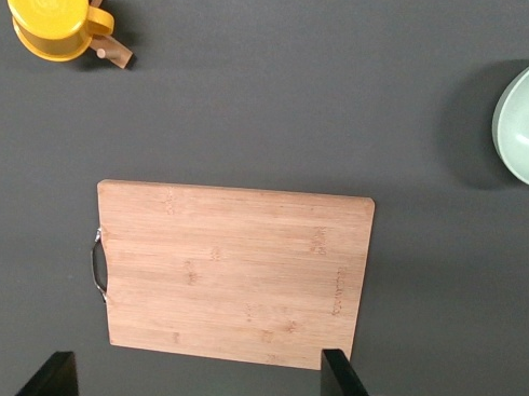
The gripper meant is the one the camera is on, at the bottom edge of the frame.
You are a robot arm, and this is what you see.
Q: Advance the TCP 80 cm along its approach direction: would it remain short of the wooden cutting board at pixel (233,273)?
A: Nope.
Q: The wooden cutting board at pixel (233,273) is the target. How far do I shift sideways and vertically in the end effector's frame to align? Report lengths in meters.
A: Right: 0.018 m, then down: 0.037 m.
